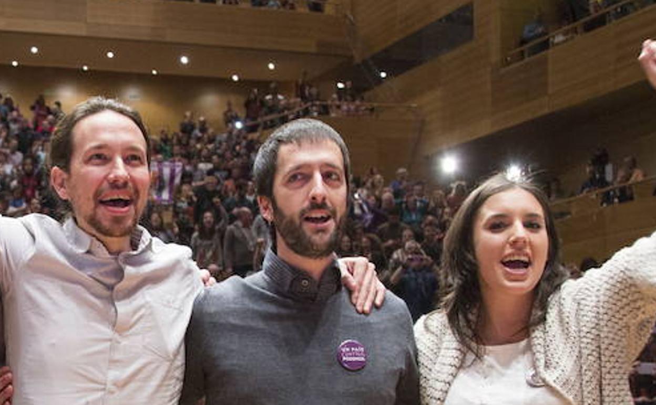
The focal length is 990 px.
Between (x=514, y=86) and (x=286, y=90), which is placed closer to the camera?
(x=514, y=86)

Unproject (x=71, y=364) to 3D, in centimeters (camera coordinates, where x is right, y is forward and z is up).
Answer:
(-69, 264, -43)

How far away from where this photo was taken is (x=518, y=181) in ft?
10.6

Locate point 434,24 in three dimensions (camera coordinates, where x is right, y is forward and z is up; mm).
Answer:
(2143, 19750, 3564)

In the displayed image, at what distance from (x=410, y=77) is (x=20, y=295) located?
18419 millimetres

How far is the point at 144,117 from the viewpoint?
2450 centimetres

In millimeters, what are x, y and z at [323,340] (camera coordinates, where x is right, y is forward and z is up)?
(-15, 2938, -409)

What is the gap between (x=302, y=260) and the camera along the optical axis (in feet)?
9.78

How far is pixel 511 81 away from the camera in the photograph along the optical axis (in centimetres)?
1725

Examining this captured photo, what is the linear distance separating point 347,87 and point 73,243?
1906cm

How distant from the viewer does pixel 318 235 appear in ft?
9.51

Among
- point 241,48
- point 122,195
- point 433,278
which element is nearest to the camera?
point 122,195

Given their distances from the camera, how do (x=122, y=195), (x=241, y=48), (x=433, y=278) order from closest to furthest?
(x=122, y=195) → (x=433, y=278) → (x=241, y=48)

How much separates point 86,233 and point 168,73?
70.2 ft

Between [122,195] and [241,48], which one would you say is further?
[241,48]

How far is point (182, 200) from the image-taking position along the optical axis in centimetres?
1273

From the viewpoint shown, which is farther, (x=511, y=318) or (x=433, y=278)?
(x=433, y=278)

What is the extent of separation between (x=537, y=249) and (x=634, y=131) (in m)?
14.0

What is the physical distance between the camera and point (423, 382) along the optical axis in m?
3.09

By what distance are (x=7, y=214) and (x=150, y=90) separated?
13364mm

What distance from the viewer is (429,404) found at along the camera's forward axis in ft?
9.95

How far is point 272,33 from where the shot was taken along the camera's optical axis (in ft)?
70.9

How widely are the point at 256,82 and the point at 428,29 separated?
5951 millimetres
